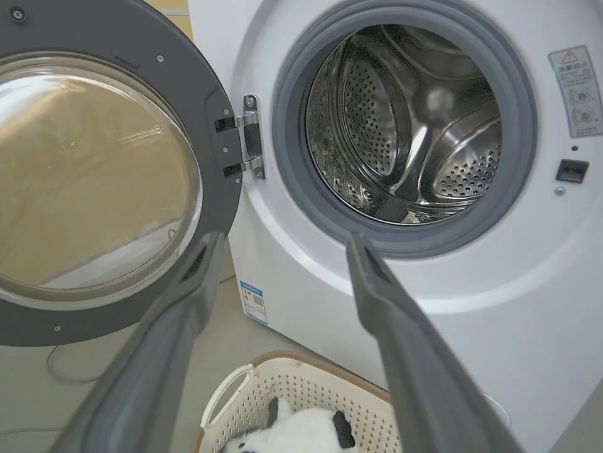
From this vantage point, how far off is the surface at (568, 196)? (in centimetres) Roughly 32.5 centimetres
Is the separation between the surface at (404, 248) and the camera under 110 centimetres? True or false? True
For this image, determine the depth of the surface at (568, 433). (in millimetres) Roughly 545 millimetres
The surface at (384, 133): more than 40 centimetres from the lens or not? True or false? True
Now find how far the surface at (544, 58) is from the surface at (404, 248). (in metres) Roughly 0.266 metres
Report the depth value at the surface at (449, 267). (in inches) Roughly 17.1 inches
